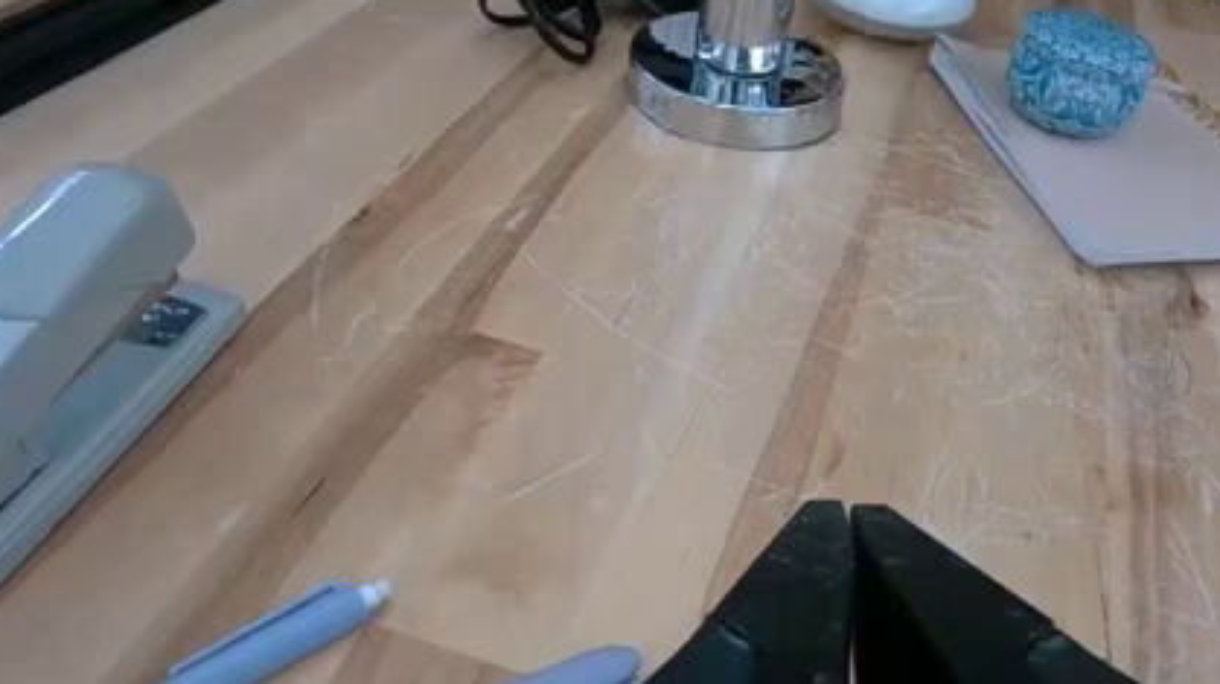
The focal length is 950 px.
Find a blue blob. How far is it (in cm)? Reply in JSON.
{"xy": [1078, 71], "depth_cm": 40.3}
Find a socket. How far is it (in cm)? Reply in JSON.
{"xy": [738, 59], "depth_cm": 40.1}
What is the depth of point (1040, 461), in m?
0.288
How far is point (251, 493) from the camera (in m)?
0.239
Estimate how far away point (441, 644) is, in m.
0.217
